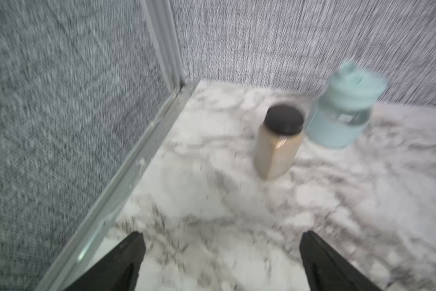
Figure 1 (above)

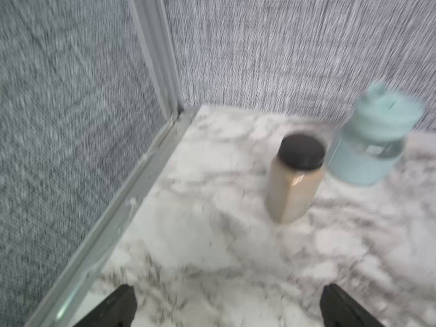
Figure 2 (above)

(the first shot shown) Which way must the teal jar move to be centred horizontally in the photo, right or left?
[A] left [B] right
A
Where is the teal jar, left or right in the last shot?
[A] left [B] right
B
